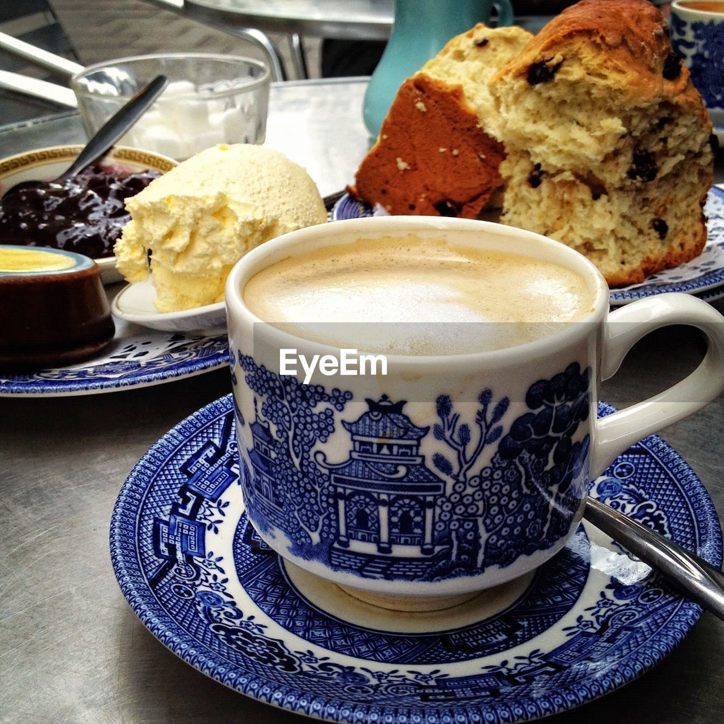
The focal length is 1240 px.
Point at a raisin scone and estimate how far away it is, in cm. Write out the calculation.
Location: (442, 132)
Endpoints: (402, 214), (496, 28)
Apparent size = sqrt((496 - 402)^2 + (214 - 28)^2) = 208 px
Actual size ≈ 8.1 cm
Distance from the camera = focal length * actual size / apparent size = 1240 * 8.1 / 208 = 48.3 cm
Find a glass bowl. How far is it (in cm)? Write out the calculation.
Location: (185, 100)
Endpoints: (76, 95), (267, 105)
Apparent size = sqrt((267 - 76)^2 + (105 - 95)^2) = 191 px
Actual size ≈ 8.5 cm
Distance from the camera = focal length * actual size / apparent size = 1240 * 8.5 / 191 = 55.2 cm
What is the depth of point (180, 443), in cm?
32.9
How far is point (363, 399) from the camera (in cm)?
26.5
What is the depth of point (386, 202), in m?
0.50
